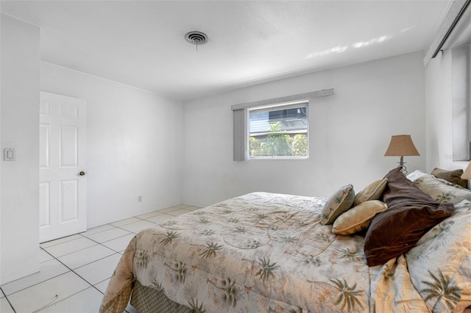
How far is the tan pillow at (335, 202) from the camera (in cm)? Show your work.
Opposite edges: (320, 220), (354, 190)
Physical size: about 34.1 cm
Size in the image = sqrt((354 - 320)^2 + (220 - 190)^2) = 45 px
Focal length: about 220 px
Distance = focal length * physical size / size in the image = 220 * 34.1 / 45 = 166.7 cm
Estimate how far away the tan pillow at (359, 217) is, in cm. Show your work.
Opposite edges: (332, 233), (385, 204)
Physical size: about 38.4 cm
Size in the image = sqrt((385 - 332)^2 + (233 - 204)^2) = 60 px
Distance = focal length * physical size / size in the image = 220 * 38.4 / 60 = 140.8 cm
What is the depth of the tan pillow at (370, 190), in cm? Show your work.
Opposite edges: (353, 203), (387, 182)
Physical size: about 30.1 cm
Size in the image = sqrt((387 - 353)^2 + (203 - 182)^2) = 40 px
Distance = focal length * physical size / size in the image = 220 * 30.1 / 40 = 165.6 cm
